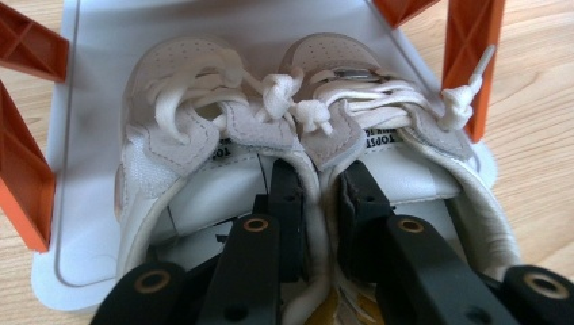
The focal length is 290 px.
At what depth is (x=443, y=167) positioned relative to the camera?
10.0 cm

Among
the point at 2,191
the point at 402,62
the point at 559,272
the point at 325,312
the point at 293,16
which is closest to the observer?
the point at 325,312

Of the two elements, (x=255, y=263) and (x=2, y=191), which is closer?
(x=255, y=263)

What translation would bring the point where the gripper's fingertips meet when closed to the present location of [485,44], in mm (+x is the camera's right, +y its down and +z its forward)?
(93, -69, 38)

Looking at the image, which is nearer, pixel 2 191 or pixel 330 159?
pixel 330 159

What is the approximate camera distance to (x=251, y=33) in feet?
0.72

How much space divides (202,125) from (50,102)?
164mm

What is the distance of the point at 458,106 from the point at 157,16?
0.22 metres

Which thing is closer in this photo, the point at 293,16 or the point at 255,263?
the point at 255,263

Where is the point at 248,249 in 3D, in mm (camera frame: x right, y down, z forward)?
(-8, 18, 62)

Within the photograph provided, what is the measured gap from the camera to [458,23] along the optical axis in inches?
6.47

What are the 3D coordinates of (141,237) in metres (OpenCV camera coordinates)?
(-0.042, 0.022, 0.085)

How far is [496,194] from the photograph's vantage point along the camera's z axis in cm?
17.0

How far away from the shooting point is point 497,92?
0.21 metres

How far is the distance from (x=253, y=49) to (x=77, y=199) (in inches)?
5.67

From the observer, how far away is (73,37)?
0.21 meters

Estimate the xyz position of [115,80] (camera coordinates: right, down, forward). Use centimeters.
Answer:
(-11.2, -5.4, 19.1)

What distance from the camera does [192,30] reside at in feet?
0.72

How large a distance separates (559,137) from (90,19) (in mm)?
342

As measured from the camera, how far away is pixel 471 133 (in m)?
0.17

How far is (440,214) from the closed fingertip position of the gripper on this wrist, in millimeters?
53

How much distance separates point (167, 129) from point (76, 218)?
9.8 cm

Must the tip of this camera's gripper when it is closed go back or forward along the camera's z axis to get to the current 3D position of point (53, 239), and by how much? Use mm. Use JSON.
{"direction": "forward", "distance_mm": 25}

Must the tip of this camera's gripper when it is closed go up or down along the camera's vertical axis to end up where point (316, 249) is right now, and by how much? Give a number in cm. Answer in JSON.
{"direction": "down", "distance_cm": 1.9}

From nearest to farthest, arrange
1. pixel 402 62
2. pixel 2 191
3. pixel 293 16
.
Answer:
pixel 2 191
pixel 402 62
pixel 293 16

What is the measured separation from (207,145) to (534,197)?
0.620ft

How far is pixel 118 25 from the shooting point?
218 mm
